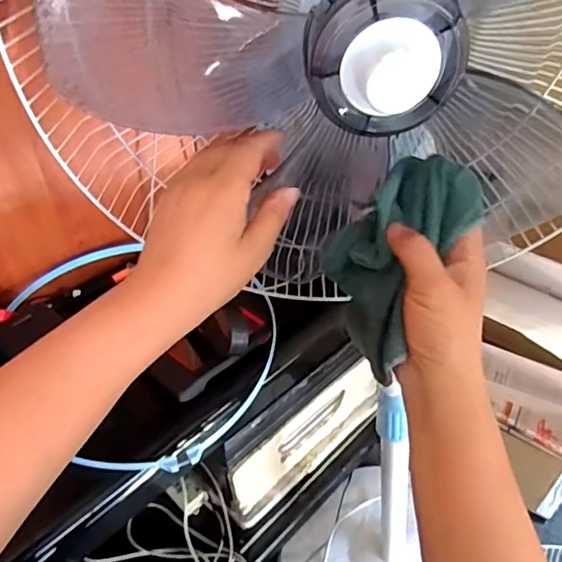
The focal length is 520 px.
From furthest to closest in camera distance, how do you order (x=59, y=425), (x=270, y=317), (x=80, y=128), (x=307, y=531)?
(x=307, y=531) > (x=270, y=317) > (x=80, y=128) > (x=59, y=425)

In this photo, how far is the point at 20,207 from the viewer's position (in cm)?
84.2

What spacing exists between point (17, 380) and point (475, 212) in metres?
0.291

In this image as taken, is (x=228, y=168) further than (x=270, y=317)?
No

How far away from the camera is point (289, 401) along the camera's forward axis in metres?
0.879

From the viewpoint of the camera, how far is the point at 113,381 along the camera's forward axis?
0.973ft

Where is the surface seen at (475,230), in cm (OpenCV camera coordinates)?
(12.7, -3.3, 34.2)

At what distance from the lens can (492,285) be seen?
3.327 feet

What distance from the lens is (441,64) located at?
0.938ft

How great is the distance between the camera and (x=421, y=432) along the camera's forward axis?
330mm

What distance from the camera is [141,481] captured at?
0.688m

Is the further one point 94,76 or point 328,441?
point 328,441

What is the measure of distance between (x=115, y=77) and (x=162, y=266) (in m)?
0.141

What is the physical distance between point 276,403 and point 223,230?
0.595 m

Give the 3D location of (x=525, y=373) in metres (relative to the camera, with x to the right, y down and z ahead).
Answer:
(0.469, 0.177, 0.997)

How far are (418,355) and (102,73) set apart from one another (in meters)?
0.271

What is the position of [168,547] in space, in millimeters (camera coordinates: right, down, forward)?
(-197, 464, 906)

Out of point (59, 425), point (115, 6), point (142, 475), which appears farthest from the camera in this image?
point (142, 475)

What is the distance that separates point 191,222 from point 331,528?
815 millimetres

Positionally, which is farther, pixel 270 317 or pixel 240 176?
pixel 270 317

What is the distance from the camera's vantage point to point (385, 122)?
1.025ft

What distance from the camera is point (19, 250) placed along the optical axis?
0.865 m

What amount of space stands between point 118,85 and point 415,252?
0.224 m
